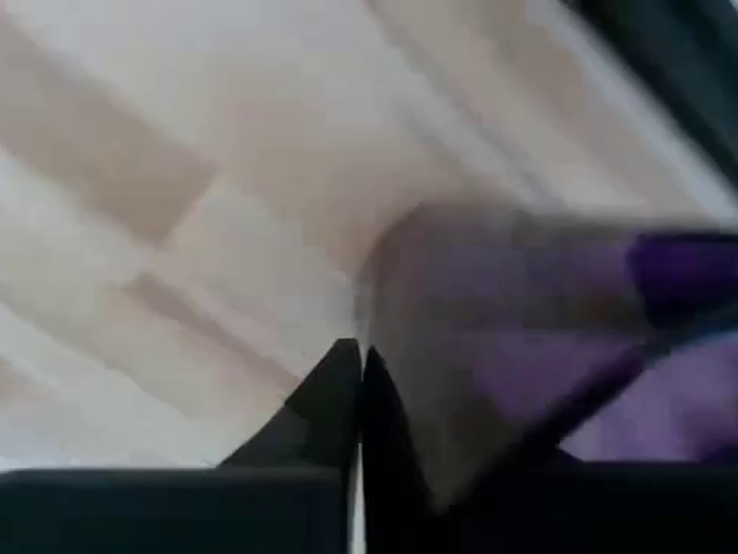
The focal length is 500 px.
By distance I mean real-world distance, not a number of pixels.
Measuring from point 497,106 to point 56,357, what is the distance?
6.06 inches

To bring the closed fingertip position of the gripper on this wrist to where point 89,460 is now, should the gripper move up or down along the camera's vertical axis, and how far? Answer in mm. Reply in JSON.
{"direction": "down", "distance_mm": 44}

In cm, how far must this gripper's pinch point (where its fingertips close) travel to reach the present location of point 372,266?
5.2

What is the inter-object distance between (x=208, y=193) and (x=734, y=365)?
19.1 centimetres

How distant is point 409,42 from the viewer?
0.138 m

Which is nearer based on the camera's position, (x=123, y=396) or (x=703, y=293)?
(x=123, y=396)

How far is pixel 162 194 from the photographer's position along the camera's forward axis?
138 millimetres

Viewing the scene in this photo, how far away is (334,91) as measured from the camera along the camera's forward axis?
5.45 inches

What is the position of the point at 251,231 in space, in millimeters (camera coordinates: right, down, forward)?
(-35, -14, 146)

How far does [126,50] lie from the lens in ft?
0.410

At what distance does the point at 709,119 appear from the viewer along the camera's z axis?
15.8cm

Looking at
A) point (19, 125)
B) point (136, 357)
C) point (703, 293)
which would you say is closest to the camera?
point (19, 125)

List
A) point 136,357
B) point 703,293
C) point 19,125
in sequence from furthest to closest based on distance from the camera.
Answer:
point 703,293 > point 136,357 > point 19,125

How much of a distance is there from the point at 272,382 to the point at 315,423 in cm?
10.1

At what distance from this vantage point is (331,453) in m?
0.060

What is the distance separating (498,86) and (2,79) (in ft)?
0.444

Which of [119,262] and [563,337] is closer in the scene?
[119,262]

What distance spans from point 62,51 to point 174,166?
4.0cm

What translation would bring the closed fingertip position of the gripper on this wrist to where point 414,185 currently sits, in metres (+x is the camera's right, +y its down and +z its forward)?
(0.014, -0.046, 0.042)

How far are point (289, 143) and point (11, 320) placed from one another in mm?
100

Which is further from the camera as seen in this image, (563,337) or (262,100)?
(563,337)

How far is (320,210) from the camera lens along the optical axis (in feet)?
0.487

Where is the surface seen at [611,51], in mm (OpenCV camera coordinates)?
(69, -65, 150)

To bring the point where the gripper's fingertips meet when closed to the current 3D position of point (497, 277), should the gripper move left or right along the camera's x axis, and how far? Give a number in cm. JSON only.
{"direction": "right", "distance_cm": 4.1}

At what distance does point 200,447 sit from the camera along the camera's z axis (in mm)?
166

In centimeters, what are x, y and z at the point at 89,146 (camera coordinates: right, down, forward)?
(-7.7, -3.6, 13.0)

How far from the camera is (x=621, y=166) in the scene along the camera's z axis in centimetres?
16.2
